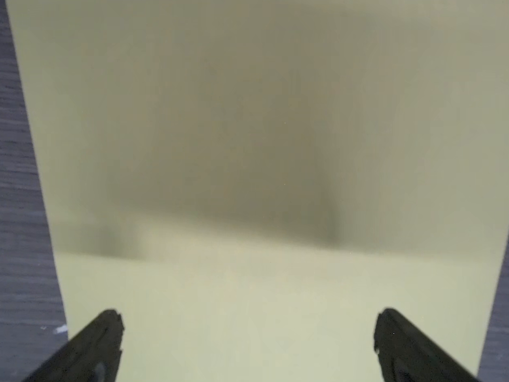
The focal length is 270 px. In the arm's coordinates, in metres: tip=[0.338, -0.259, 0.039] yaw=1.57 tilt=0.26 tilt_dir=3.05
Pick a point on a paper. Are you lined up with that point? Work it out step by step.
Paper: at (267, 128)
Going straight down, the gripper lands at: (239, 281)
Gap right in the picture: about 0.011 m
Gap up in the picture: about 0.063 m
Picture right, in the arm's axes = (cos(yaw), sin(yaw)) = (cos(1.57), sin(1.57)) = (0.001, 1.000)
Picture up, in the arm's axes = (-sin(yaw), cos(yaw)) = (-1.000, 0.001)
Move = gap right * picture right + gap up * picture up = 0.011 * (0.001, 1.000) + 0.063 * (-1.000, 0.001) = (-0.063, 0.011) m
Goal = tip + move = (0.338, -0.259) + (-0.063, 0.011) = (0.275, -0.248) m
Distance to move = sqrt((-0.063)^2 + 0.011^2) = 0.064 m
Lined up (within 0.02 m)? 0.064 >= 0.02, so no
